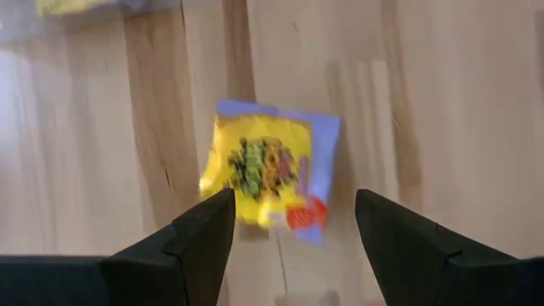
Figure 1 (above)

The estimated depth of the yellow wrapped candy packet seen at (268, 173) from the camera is 6.9 inches.
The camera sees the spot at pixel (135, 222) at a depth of 7.6 inches.
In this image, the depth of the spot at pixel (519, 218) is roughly 6.9 inches.
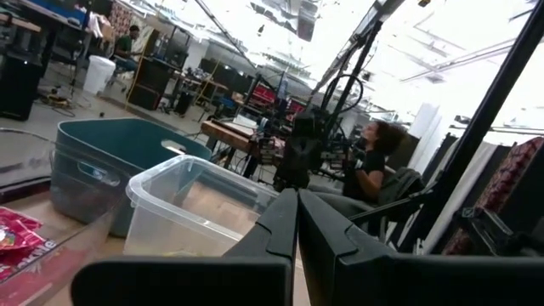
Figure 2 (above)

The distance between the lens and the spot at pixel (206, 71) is 205.7 inches.
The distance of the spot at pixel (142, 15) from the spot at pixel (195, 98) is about 66.2 inches.
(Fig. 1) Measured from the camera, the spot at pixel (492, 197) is 7.0 inches away.
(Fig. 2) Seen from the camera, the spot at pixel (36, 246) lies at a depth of 11.1 inches.
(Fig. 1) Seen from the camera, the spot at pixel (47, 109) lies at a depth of 7.7 inches.
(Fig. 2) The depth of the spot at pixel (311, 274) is 3.2 inches.
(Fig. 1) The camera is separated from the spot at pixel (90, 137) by 7.6 inches.
